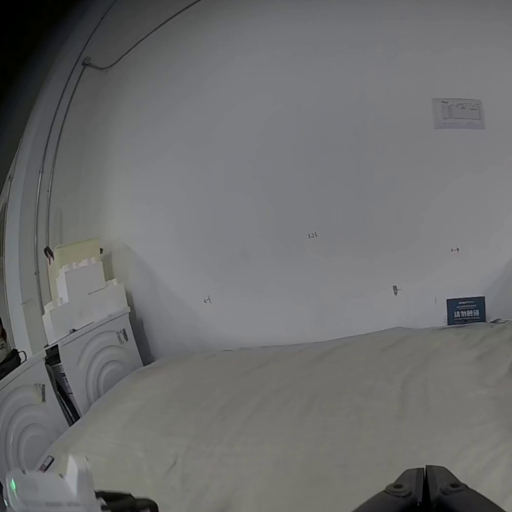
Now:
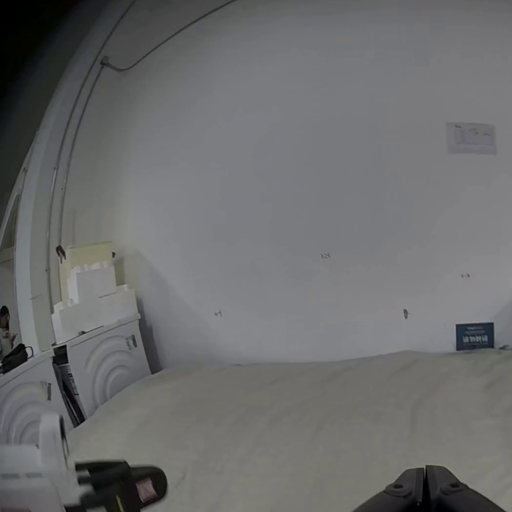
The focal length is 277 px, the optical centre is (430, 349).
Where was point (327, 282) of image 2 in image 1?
[315, 262]
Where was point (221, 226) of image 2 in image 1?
[207, 213]
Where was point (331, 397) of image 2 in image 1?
[322, 375]
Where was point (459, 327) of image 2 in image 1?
[450, 302]
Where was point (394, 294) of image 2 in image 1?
[383, 271]
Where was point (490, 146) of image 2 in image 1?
[477, 121]
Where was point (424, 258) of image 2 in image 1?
[412, 234]
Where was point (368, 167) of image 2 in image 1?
[352, 145]
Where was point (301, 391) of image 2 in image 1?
[291, 371]
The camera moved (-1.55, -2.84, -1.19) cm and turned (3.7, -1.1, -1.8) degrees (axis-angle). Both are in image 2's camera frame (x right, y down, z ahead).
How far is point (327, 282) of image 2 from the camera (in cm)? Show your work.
Match in image 1: (315, 262)
Lens distortion: too large to triangulate
Depth by eye ≈ 116.5 cm
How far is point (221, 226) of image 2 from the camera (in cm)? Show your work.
Match in image 1: (207, 213)
Lens distortion: too large to triangulate
Depth by eye ≈ 103.4 cm
